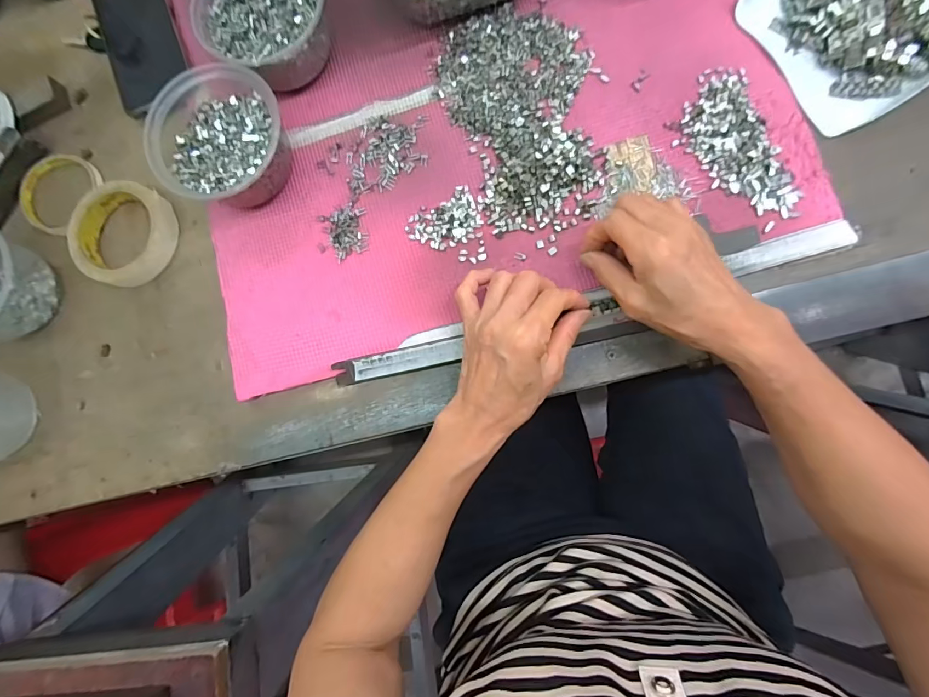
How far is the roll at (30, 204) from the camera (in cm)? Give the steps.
Opposite edges: (80, 156), (30, 225)
True size ≈ 8.6 cm
Size in pixels = √((80 − 30)² + (225 − 156)²) = 85 px
Focal length ≈ 430 px
Depth = focal length × true size / size in pixels = 430 × 8.6 / 85 = 43.5 cm
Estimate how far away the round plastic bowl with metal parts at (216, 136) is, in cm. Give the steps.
Opposite edges: (143, 135), (287, 136)
True size ≈ 12.8 cm
Size in pixels = √((287 − 143)² + (136 − 135)²) = 144 px
Depth = focal length × true size / size in pixels = 430 × 12.8 / 144 = 38.2 cm
